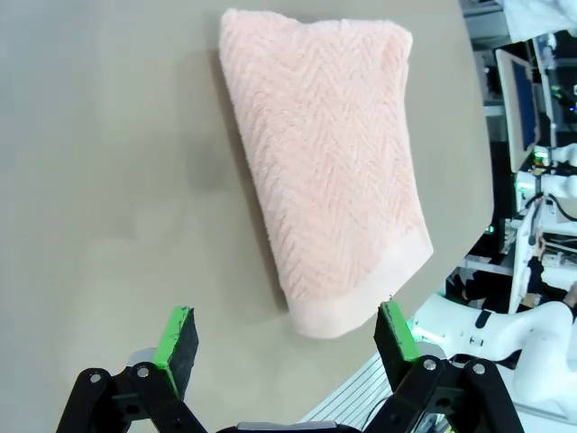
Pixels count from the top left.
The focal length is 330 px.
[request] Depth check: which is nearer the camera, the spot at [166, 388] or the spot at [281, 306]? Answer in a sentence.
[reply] The spot at [166, 388] is in front.
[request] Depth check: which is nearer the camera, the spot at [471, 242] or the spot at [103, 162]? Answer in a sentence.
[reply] The spot at [103, 162] is in front.
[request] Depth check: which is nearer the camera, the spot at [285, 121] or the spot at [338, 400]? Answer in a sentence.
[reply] The spot at [285, 121] is in front.
